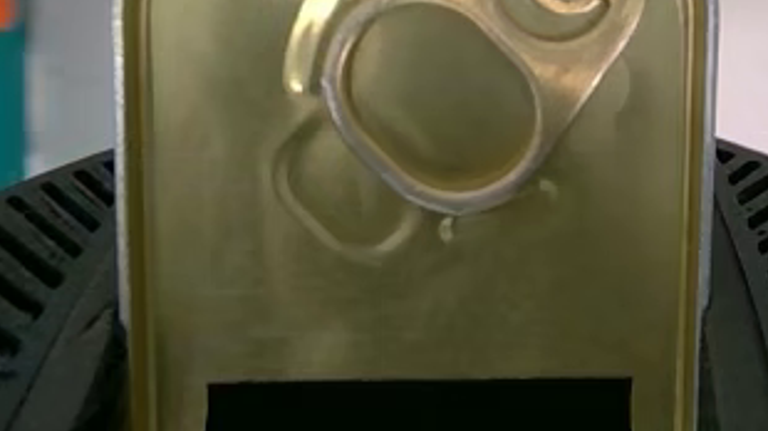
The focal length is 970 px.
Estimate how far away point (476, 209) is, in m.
0.092
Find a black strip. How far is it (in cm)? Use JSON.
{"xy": [271, 427], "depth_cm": 9.2}
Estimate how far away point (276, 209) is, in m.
0.091
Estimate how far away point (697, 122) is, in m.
0.093
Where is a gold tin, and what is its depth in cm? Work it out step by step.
Pixel: (414, 48)
Edges: (125, 253), (704, 253)
Apparent span = 704 − 125 = 579 px
True span ≈ 5.5 cm
Depth = focal length × true span / apparent span = 970 × 5.5 / 579 = 9.2 cm
